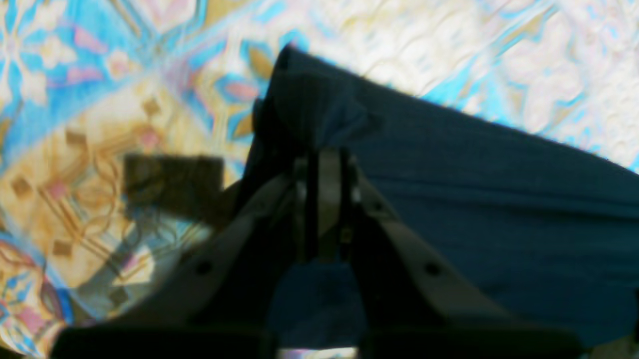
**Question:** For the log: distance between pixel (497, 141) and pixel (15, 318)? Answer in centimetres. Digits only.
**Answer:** 29.3

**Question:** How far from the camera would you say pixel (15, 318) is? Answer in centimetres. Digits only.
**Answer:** 13.0

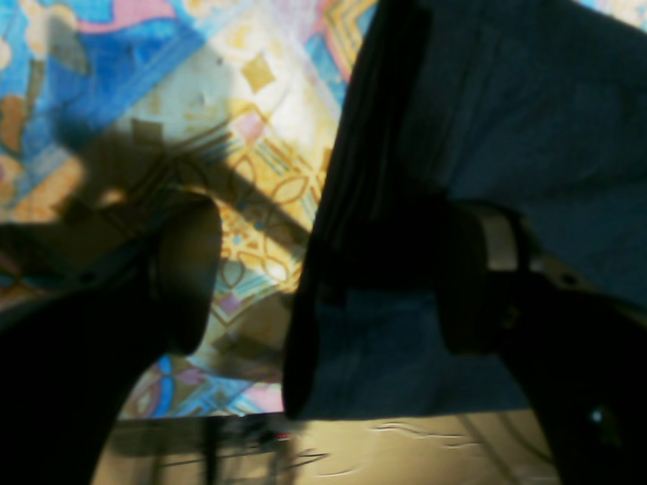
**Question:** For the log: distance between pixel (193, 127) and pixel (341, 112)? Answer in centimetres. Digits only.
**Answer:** 4.1

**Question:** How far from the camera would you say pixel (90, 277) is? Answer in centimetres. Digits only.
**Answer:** 7.2

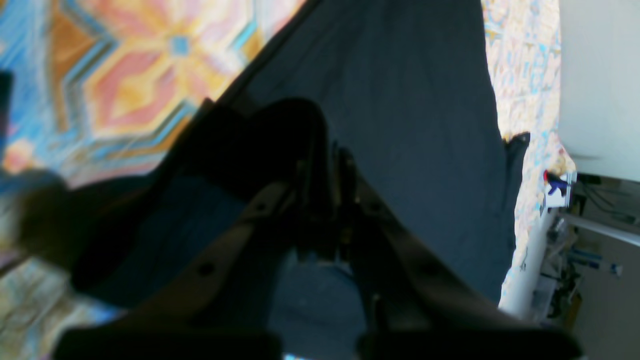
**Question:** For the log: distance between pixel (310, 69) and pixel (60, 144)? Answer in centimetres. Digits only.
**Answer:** 12.0

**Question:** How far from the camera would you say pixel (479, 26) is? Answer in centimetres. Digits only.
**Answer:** 32.1

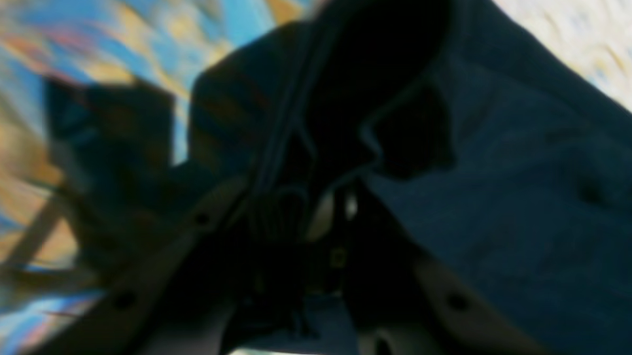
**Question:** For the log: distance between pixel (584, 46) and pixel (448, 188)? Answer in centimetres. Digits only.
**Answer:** 9.2

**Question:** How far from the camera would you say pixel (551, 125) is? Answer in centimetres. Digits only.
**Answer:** 16.2

